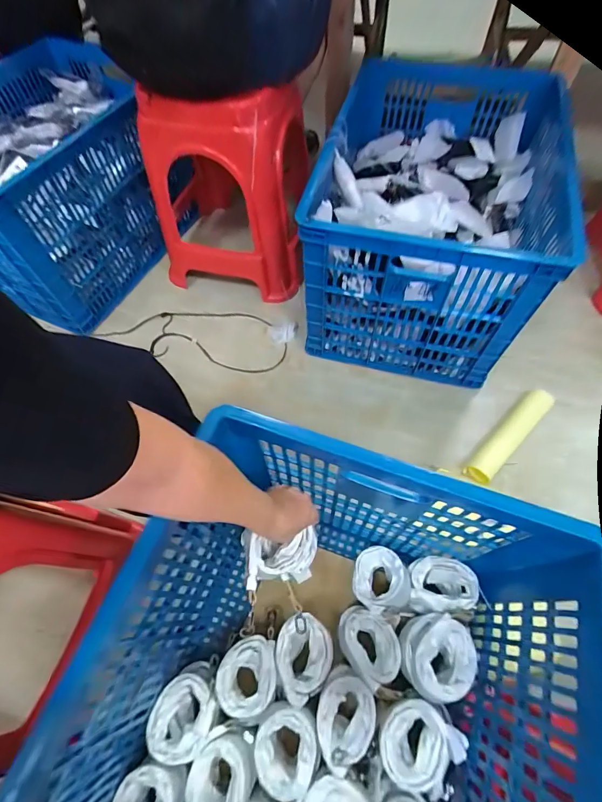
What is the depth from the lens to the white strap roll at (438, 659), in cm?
57.6
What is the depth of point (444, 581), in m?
0.618
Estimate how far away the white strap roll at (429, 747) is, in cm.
53.7
